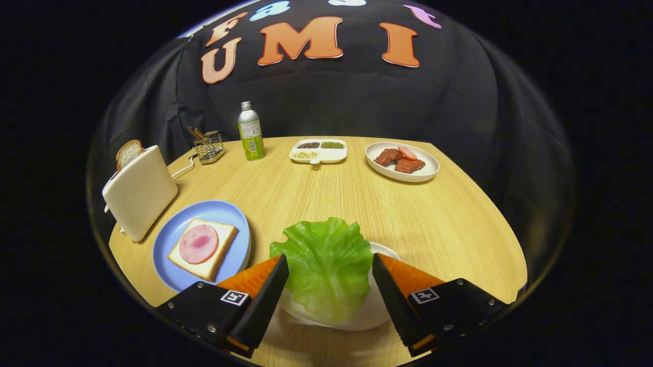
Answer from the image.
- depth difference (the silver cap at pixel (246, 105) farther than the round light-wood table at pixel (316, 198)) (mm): 47
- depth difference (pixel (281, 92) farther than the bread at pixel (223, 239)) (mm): 376
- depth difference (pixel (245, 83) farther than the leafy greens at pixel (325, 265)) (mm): 396
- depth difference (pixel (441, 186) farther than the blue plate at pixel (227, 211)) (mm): 93
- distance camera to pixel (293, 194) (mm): 323
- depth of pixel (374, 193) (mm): 323
